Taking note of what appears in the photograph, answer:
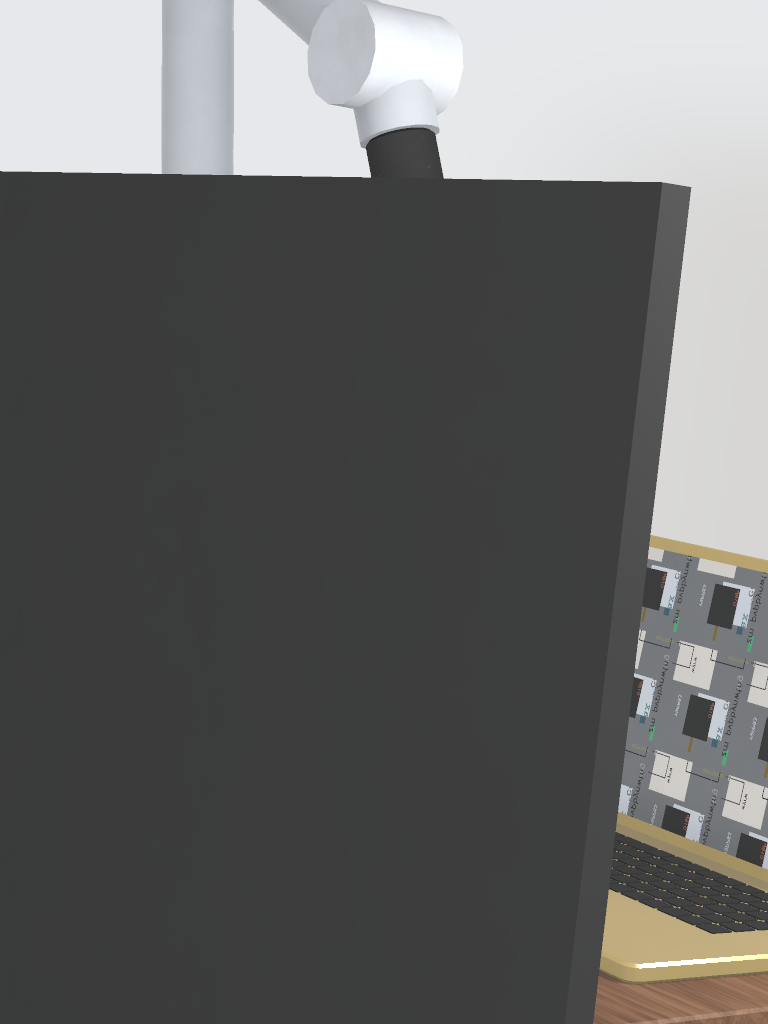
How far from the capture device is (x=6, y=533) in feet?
5.77

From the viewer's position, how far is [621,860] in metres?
1.57

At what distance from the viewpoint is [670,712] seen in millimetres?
1667

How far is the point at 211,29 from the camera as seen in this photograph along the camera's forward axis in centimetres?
219.5

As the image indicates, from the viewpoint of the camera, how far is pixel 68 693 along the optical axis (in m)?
1.67

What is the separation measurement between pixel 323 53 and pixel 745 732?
28.47 inches

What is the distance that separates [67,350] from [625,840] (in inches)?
21.50

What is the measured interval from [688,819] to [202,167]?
0.88 m

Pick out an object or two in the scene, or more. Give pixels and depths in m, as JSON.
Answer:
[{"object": "laptop", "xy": [694, 775], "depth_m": 1.634}]

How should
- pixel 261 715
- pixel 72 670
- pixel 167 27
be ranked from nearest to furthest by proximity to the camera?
pixel 261 715
pixel 72 670
pixel 167 27

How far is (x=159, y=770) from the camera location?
1.55 metres

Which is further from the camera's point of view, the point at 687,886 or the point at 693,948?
the point at 687,886

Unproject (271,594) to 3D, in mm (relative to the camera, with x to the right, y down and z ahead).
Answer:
(-72, 53, 1444)

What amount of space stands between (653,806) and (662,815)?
0.01 m

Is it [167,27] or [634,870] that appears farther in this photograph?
[167,27]

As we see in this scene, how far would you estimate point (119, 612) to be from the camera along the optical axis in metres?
1.61

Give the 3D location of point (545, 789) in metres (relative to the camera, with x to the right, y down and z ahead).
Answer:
(0.086, 0.149, 1.214)

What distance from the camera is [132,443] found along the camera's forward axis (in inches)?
63.03
